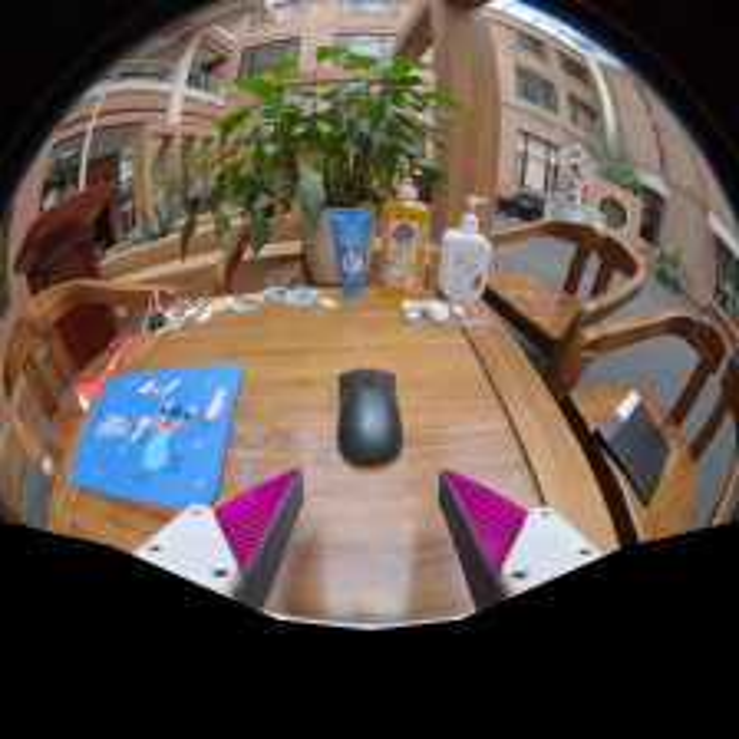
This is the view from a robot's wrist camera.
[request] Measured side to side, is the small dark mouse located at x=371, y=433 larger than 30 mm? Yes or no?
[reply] Yes.
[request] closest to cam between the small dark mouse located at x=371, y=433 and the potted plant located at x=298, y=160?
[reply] Pretty sure it's the small dark mouse.
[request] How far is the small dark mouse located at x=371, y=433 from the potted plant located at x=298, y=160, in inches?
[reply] ~31.8 in
